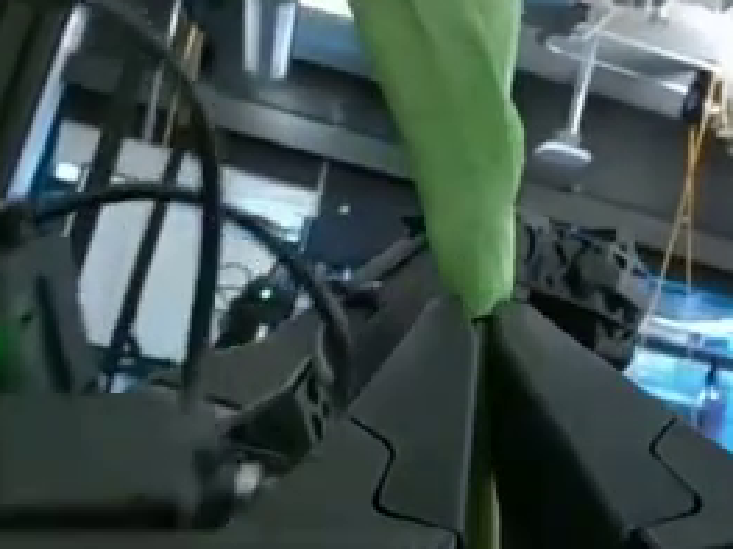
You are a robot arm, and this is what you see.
Could you estimate how far the point at (447,475) is from the camera? Use inches.
Around 2.6 inches
camera to the point at (567,483) distance pls
Use inches.
Around 3.0 inches
whats closer to the camera the point at (589,408) or the point at (341,227)
The point at (589,408)
Along the viewing direction, how far away is the point at (536,461)? Use inches.
Around 3.3 inches
Judging from the image, how far is the point at (349,98) from the point at (536,461)? Use inches.
Around 191.8 inches
So how far away from us is the point at (349,98) in this picture? Use inches.
Around 191.2 inches
